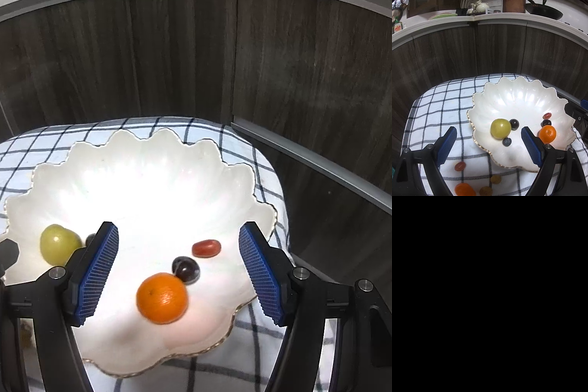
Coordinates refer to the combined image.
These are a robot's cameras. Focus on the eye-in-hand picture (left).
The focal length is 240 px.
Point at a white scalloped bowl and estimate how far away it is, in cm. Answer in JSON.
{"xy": [152, 180], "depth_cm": 31.3}
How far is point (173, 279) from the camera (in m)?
0.183
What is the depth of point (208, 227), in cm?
25.8
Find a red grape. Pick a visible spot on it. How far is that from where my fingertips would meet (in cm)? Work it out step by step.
Where the fingertips would meet: at (180, 226), depth ~ 12.9 cm
Red grape: at (206, 248), depth ~ 22.8 cm
Ahead = object depth - fingertip depth = 22.8 - 12.9 = 9.9 cm
Right of the fingertips ~ 2.7 cm
Down from the fingertips ~ 5.1 cm
Straight-line distance = sqrt(ahead**2 + right**2 + down**2) = sqrt(9.9**2 + 2.7**2 + 5.1**2) = 11.5 cm
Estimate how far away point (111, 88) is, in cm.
72.4
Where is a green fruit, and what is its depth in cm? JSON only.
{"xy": [58, 243], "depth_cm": 20.5}
